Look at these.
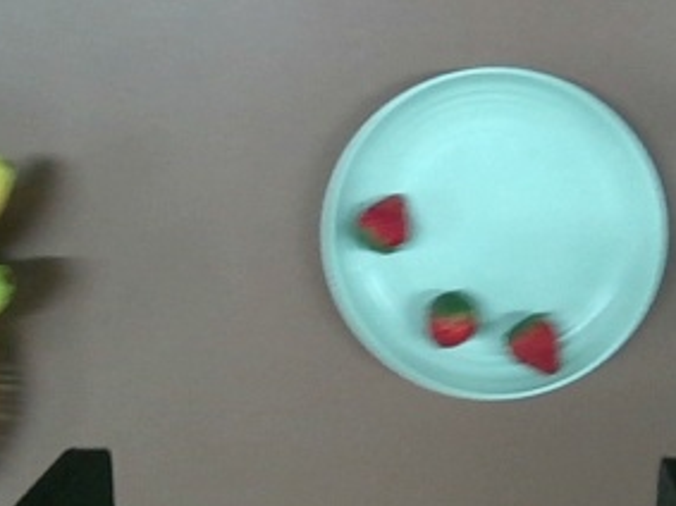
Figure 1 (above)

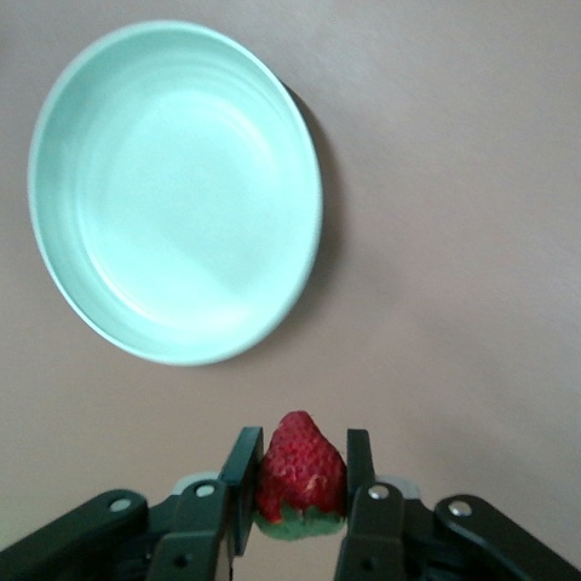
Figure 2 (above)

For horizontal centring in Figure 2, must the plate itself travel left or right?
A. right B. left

A. right

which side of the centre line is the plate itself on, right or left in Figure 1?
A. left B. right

B. right

